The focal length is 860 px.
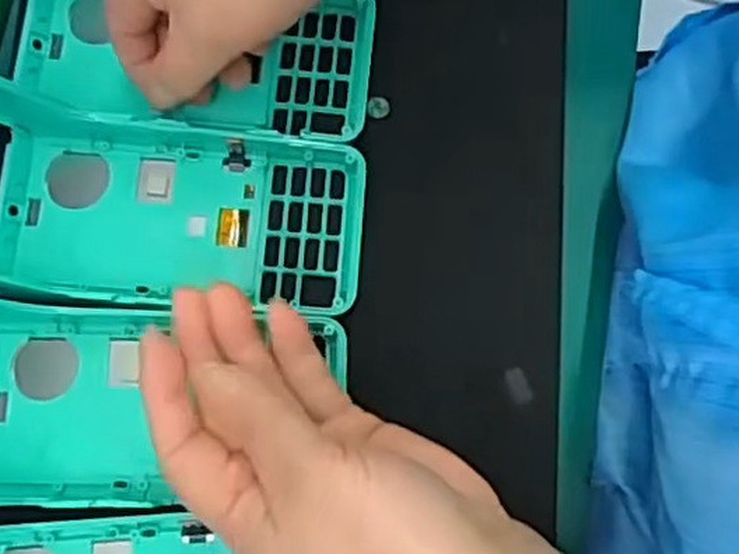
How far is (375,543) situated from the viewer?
0.25 m

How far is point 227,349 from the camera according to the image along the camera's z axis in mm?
296

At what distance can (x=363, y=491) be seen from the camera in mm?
257

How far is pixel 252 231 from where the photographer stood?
1.202 ft

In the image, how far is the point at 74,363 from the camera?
0.35 m

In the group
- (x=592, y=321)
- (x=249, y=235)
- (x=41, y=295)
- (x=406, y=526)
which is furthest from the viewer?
(x=592, y=321)

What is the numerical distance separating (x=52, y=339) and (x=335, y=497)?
160 millimetres

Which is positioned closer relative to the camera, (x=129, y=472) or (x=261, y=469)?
(x=261, y=469)

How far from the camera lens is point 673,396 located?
25.6 cm

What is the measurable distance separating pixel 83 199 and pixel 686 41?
0.28 meters

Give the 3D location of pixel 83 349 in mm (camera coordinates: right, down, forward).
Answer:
(-119, 30, 354)

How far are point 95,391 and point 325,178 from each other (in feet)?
0.43

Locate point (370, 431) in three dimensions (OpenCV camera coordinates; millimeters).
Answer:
(0, 54, 302)

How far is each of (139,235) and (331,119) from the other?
9.8cm

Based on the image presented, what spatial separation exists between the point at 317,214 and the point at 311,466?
13.8cm

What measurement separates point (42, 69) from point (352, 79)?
13.7 cm

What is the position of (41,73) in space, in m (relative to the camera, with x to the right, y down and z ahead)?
(-0.145, -0.090, 0.378)

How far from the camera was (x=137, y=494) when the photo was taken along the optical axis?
1.106ft

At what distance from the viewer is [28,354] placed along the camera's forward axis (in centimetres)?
35.3

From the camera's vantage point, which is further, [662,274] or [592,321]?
[592,321]

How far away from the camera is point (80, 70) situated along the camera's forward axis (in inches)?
14.84

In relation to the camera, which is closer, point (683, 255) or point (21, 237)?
point (683, 255)

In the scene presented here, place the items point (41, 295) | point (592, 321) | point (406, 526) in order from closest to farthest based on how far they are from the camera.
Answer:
1. point (406, 526)
2. point (41, 295)
3. point (592, 321)
